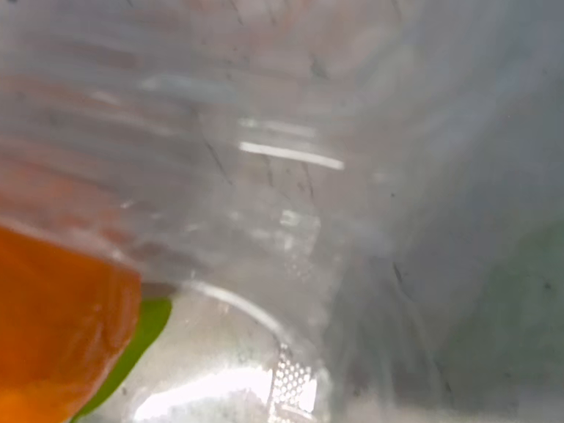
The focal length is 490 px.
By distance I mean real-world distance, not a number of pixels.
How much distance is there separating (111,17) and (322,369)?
0.089 metres

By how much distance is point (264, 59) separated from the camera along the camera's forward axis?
0.104 meters

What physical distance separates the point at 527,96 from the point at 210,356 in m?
0.089

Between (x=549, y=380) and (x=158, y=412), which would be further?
(x=158, y=412)

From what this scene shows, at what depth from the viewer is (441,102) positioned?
0.316 ft

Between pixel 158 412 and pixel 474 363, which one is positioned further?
pixel 158 412

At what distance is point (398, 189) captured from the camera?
0.335ft

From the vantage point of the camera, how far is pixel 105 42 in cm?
11.3

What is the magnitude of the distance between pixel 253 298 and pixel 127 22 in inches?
2.57

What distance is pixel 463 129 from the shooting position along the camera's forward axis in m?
0.096

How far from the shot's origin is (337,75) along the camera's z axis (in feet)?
0.330

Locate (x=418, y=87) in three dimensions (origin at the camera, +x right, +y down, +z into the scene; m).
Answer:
(0.027, -0.023, 0.097)

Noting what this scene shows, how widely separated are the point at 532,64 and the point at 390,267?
4.6 centimetres

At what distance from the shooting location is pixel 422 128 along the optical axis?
0.098 metres

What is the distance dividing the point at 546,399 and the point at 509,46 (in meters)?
0.067

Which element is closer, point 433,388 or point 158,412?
point 433,388

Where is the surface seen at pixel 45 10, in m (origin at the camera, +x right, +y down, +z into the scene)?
(-0.056, -0.044, 0.116)

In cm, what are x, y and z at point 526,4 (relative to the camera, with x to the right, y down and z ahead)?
(4.5, -3.5, 8.9)

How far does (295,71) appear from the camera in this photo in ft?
0.337

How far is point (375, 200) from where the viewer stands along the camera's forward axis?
10.4 cm

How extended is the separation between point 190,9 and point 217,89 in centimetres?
1.7
